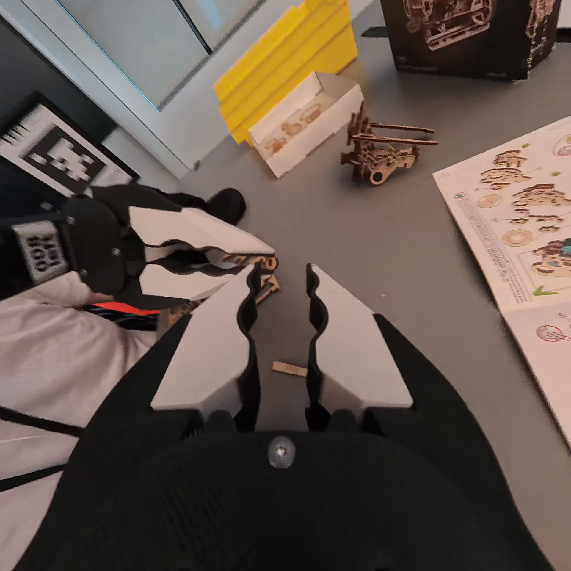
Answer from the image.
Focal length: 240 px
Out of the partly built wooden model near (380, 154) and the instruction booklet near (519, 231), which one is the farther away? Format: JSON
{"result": "partly built wooden model"}

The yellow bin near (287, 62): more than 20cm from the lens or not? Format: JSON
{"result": true}

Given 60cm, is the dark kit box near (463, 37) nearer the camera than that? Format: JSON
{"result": true}

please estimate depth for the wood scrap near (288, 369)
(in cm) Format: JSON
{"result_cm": 21.5}

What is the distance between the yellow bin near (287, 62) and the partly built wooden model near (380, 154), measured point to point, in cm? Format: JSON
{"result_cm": 34.6}

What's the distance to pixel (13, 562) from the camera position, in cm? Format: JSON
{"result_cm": 19.0}

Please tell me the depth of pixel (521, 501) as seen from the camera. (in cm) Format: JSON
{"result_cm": 11.7}

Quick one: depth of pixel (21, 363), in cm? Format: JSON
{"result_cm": 25.7}

